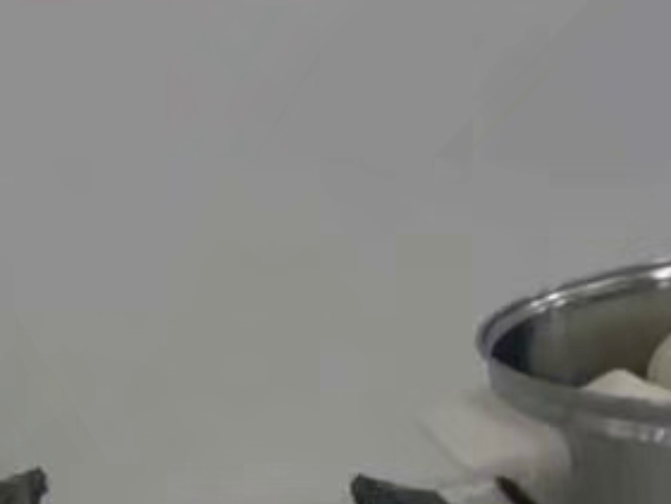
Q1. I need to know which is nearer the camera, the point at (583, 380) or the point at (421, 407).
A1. point at (583, 380)

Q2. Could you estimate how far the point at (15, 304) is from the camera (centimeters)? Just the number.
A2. 71.0

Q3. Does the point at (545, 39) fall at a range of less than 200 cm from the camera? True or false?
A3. True

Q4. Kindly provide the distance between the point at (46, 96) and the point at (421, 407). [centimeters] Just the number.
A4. 45.3

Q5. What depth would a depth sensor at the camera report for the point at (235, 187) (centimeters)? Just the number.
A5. 72.1

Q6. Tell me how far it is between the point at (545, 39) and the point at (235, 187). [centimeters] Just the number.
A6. 29.3

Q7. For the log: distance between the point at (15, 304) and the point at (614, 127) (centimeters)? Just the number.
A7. 56.1

